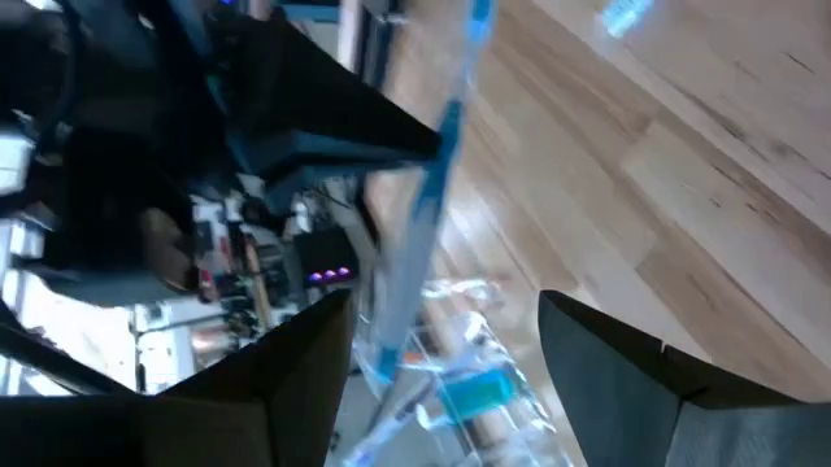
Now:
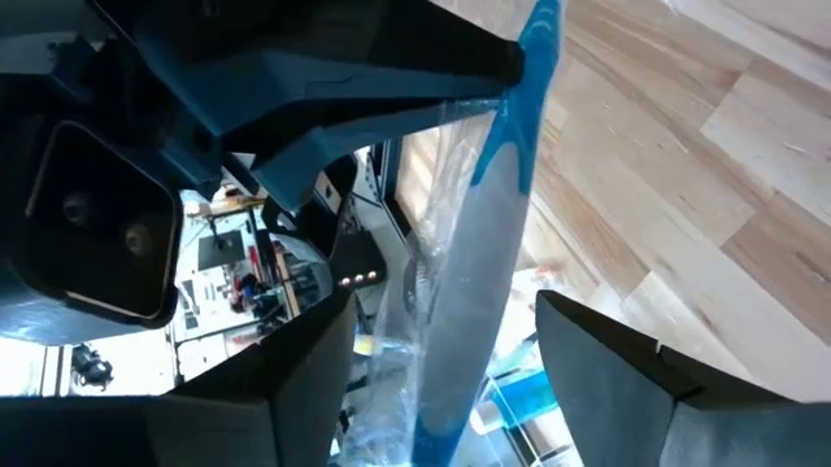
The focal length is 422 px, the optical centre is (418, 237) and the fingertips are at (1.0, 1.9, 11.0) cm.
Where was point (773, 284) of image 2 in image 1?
[671, 302]
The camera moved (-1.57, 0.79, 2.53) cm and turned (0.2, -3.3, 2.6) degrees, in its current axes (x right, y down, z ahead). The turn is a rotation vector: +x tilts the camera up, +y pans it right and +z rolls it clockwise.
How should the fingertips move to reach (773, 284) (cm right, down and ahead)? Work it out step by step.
Same point in image 1: (671, 302)
Lens distortion: small
With the camera's turn undone = (671, 302) rotated by (-0.2, 3.3, -2.6) degrees = (708, 293)
Disparity in x = 708 − 773 = -65 px
Pixels from centre = 708 − 418 = 290 px
Depth = (focal length × move right − pixels from centre × move ahead) ÷ disparity = (422 × (-1.57) − 290 × 2.53) ÷ (-65) = (-662.54 − 733.7) ÷ (-65) = -1396.24 ÷ (-65) = 21.5 cm
Right of the camera ≈ 18.4 cm
Down from the camera ≈ 2.5 cm
Offset = (right, down, depth) − fingertips = (18.4, 2.5, 21.5) − (1.0, 1.9, 11.0) = (17.4, 0.6, 10.5) cm
If I closed now, would that point be between the fingertips? no
